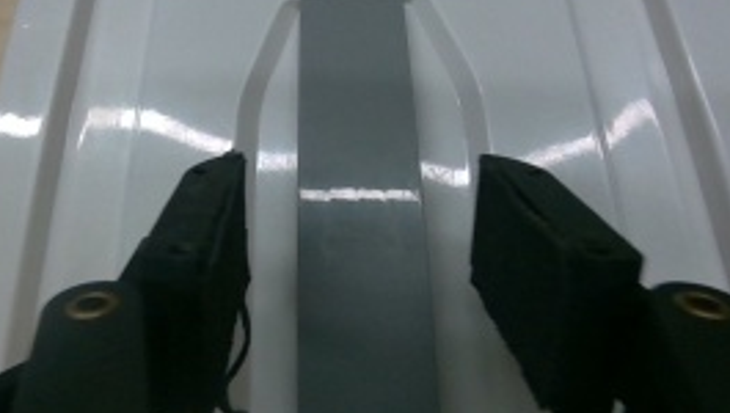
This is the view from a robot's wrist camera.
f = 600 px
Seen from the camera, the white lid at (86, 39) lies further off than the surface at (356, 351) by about 5.2 cm.
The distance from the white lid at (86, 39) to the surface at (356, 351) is 10.6 cm.
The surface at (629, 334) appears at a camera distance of 6.9 cm.
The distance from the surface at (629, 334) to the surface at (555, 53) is 8.2 cm.
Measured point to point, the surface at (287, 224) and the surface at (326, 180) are 1.1 cm apart.
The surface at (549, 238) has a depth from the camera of 7.1 cm.
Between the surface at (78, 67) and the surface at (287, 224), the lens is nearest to the surface at (287, 224).
